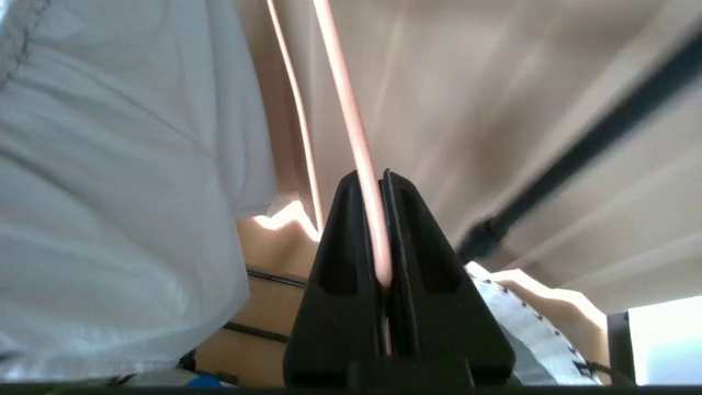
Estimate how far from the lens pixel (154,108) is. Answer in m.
0.335 meters
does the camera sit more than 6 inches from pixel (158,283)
Yes
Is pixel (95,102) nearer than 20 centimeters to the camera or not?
No
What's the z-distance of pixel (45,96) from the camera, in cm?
24.4 centimeters
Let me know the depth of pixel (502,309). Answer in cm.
69.5 centimeters
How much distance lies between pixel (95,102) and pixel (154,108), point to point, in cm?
5.9 centimeters
